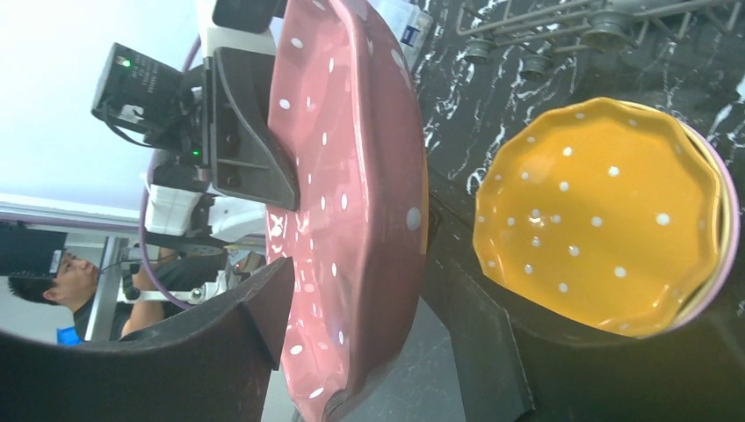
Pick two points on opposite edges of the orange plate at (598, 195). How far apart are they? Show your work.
Real size ≈ 18.9 cm
Edges: (497, 156), (714, 265)
Size in pixels = √((714 - 497)² + (265 - 156)²) = 243 px
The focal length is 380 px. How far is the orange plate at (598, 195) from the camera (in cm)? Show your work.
Depth = focal length × real size / size in pixels = 380 × 18.9 / 243 = 29.6 cm
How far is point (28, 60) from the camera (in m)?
0.585
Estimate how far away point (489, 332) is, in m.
0.091
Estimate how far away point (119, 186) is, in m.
0.729
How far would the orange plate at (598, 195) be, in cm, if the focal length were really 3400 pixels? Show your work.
Depth = focal length × real size / size in pixels = 3400 × 18.9 / 243 = 264.4 cm
